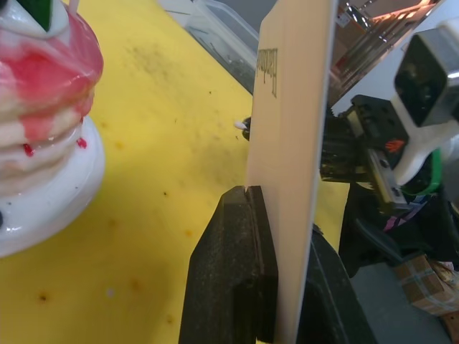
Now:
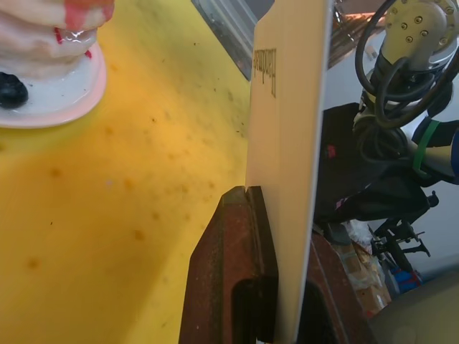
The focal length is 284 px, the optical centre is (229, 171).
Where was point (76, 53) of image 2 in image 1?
[55, 156]
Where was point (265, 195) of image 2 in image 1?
on the gripper
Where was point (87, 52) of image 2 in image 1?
[80, 142]
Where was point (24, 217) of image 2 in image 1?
out of view
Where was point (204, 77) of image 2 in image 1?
[223, 125]
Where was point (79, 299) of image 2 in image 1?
out of view
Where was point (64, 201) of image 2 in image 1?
[51, 334]
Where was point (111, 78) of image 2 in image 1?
[114, 159]
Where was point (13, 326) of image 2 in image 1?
out of view
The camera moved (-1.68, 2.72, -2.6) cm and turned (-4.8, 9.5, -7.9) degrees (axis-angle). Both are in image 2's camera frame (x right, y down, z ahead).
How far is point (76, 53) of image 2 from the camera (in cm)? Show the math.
In image 1: (55, 156)
Lens distortion: small
Without the rotation = (55, 156) rotated by (4.8, -9.5, 7.9) degrees = (-14, 98)
Parallax in x = -14 − 76 = -90 px
Pixels from centre = -14 − 229 = -243 px
Depth = (focal length × move right − pixels from centre × move ahead) ÷ parallax = (284 × (-1.68) − (-243) × (-2.6)) ÷ (-90) = (-477.12 − 631.8) ÷ (-90) = -1108.92 ÷ (-90) = 12.3 cm
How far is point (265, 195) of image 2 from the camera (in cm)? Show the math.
In image 1: it moves with the camera, so can't triangulate
Depth by eye ≈ 7.1 cm
